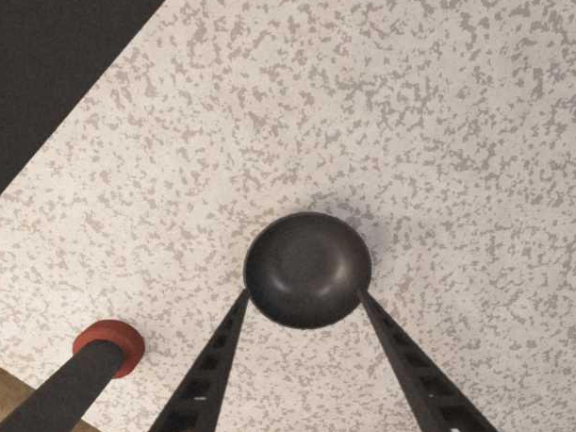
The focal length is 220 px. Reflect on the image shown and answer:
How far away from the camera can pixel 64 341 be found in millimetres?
335

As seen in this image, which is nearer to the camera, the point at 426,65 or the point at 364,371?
the point at 426,65

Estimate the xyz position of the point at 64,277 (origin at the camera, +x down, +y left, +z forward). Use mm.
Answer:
(86, 305, 310)

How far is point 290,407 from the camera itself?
0.368 m

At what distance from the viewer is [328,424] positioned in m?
0.377

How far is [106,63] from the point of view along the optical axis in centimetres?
78.1

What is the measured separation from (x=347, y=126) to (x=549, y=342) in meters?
0.467

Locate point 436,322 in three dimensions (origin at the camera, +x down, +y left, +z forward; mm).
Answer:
(162, -228, 329)

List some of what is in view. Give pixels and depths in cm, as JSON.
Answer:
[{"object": "bowl", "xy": [306, 271], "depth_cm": 30.4}]

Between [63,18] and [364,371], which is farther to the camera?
[63,18]

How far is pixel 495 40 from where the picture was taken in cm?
24.3

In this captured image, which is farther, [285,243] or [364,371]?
[364,371]

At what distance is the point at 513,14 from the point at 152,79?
40.4 cm

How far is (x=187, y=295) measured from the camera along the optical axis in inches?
12.48

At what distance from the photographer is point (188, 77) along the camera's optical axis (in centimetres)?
25.2

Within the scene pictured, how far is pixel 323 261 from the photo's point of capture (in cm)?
30.1

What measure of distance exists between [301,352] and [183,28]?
1.458 ft

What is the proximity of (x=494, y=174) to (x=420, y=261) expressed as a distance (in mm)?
144
